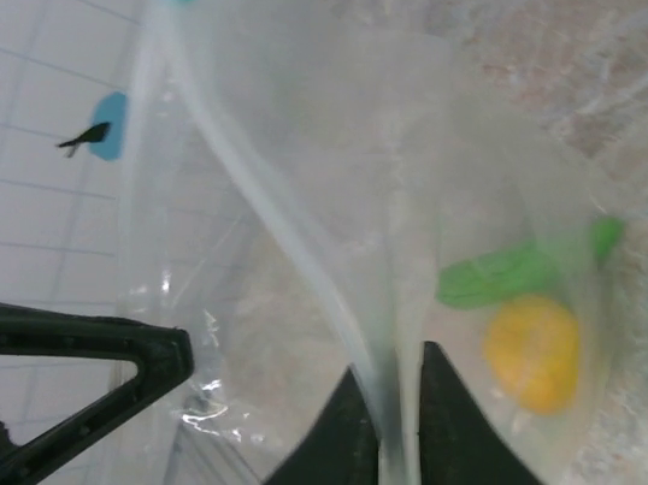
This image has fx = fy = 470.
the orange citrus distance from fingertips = 25.8 cm
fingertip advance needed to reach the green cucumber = 22.5 cm
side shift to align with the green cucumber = 9.1 cm to the right
